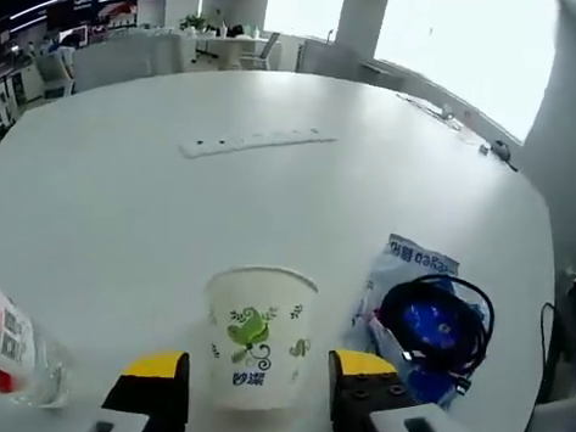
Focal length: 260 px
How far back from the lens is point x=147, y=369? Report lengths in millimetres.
around 75 millimetres

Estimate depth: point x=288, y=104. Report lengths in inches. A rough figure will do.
around 24 inches

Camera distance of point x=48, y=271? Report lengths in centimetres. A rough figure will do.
around 16 centimetres

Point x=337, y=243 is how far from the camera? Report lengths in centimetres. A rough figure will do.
around 27 centimetres

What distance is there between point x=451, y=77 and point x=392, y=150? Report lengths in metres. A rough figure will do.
around 2.22 metres

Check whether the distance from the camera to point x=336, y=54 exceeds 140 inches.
no

